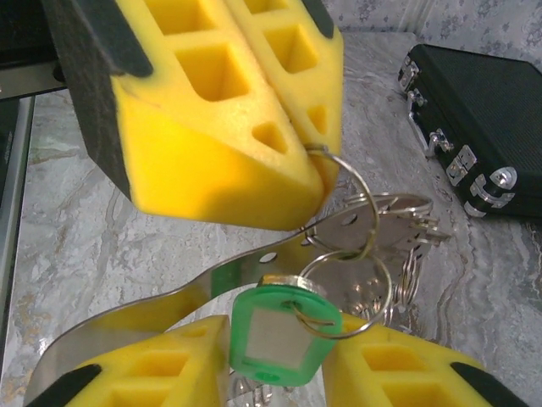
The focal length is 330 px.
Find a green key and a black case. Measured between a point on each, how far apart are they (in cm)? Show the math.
Green key: at (273, 351), depth ≈ 8.0 cm
Black case: at (475, 103), depth ≈ 39.0 cm
Gap across the image ≈ 28.7 cm
Depth gap = 39.0 − 8.0 = 31.0 cm
Total distance = √(gap across the image² + depth gap²) = √(28.7² + 31.0²) = 42.2 cm
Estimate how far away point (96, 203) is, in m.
0.303
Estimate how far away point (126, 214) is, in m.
0.300
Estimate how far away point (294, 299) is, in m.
0.069
